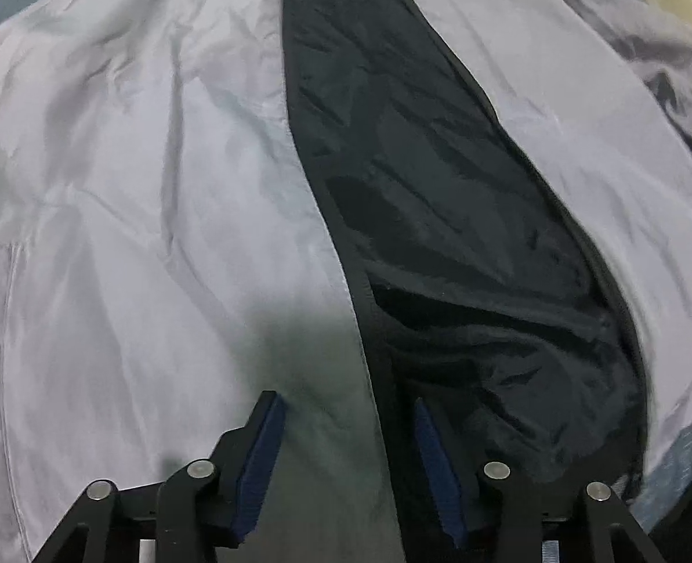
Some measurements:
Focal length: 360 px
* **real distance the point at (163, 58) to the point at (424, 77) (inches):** 5.8
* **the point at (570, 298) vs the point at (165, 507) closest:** point at (165, 507)
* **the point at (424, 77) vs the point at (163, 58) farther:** point at (424, 77)
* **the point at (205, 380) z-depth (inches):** 4.3
